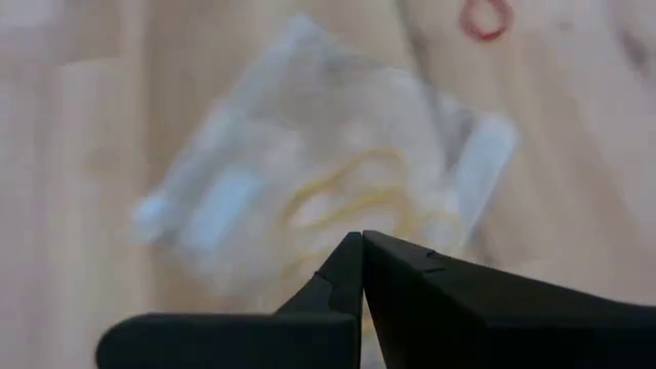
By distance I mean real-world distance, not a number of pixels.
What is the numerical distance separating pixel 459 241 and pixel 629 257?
8.8 cm

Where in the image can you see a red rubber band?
(484,21)

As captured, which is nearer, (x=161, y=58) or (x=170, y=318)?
(x=170, y=318)

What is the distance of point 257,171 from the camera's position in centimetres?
19.0

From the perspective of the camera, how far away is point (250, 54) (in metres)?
0.212

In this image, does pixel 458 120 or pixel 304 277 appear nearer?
pixel 304 277

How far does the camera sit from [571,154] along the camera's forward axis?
0.189 m

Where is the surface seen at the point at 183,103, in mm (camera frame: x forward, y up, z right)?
(203, 51, -89)

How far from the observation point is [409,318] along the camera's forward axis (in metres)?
0.071

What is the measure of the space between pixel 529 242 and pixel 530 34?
0.135m

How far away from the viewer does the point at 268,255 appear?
0.580ft

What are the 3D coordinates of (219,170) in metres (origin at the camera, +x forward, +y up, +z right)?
(0.191, 0.009, -0.063)

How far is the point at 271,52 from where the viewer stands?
0.212m

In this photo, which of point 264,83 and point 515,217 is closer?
point 515,217

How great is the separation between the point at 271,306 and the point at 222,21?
0.183m

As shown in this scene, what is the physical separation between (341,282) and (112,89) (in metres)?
0.211

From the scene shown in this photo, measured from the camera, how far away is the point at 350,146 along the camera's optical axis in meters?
0.193

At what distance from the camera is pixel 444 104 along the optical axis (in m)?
0.199
